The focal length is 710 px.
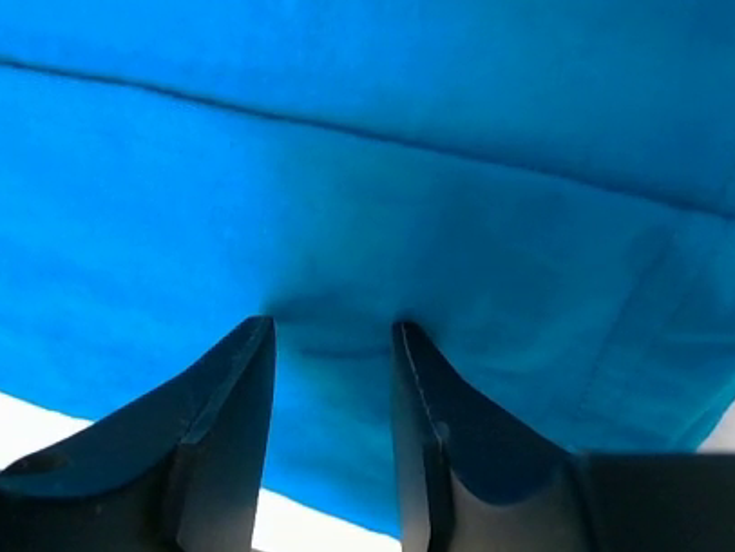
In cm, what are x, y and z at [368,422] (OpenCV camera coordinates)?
(0.0, 3.5, 16.9)

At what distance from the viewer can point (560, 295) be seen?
5.14 inches

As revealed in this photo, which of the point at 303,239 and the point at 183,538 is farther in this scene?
the point at 303,239

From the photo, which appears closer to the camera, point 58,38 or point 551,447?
point 551,447

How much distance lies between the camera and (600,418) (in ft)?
0.48

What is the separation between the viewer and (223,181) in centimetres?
13.6

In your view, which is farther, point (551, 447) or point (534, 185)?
point (534, 185)

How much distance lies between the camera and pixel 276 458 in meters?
0.19

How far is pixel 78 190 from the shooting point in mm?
149

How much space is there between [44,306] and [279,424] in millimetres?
66

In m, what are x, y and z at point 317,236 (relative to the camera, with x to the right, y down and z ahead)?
(-0.010, -0.008, 0.138)

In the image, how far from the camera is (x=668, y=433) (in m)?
0.14

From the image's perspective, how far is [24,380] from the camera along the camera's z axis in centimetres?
20.6

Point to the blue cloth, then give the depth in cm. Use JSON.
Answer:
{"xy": [326, 33], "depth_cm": 11.3}

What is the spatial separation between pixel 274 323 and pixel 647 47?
0.09 m

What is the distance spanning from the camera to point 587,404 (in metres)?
0.14

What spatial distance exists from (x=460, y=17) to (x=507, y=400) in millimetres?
82

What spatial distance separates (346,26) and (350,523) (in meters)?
0.15
